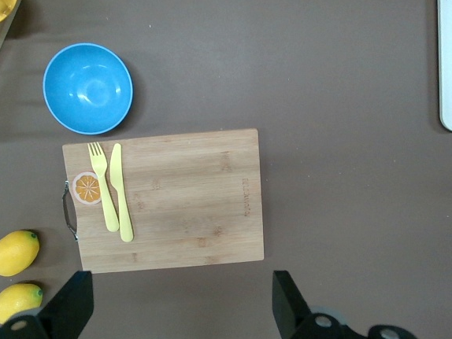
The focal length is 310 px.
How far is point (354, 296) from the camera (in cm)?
57.8
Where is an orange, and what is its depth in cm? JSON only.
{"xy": [85, 182], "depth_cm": 51.9}
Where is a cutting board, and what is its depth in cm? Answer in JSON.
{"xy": [194, 184], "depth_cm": 52.4}
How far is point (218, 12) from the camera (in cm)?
49.2
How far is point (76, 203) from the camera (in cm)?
52.8
